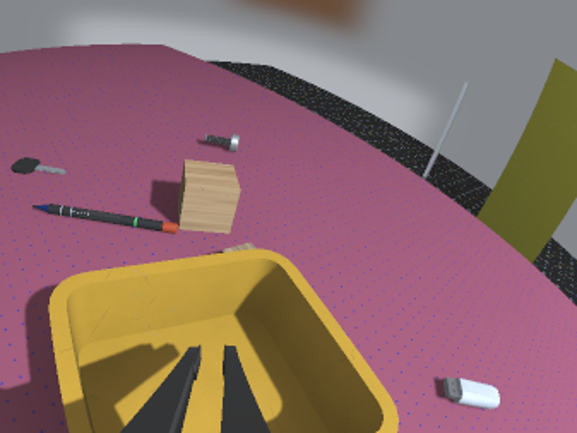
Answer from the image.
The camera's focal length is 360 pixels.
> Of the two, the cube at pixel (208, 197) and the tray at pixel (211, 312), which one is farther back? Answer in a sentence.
The cube is farther.
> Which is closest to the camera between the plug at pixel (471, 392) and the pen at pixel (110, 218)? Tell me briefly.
The plug, by the look of it.
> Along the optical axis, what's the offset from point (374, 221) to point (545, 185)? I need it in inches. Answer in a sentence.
Point (545, 185) is farther by 54.2 inches.
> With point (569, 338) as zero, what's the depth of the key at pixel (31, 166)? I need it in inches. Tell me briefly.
-2.1 inches.
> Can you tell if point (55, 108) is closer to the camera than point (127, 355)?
no
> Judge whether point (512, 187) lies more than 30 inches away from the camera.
yes
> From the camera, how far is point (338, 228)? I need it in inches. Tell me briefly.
Estimated at 12.5 inches.
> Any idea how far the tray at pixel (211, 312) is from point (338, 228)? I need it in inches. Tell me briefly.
About 6.4 inches apart.
